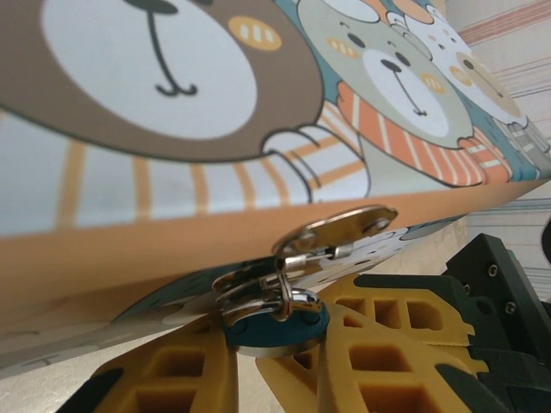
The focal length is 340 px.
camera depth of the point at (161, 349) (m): 0.070
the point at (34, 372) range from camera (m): 0.134
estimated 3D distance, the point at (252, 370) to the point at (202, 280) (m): 0.020
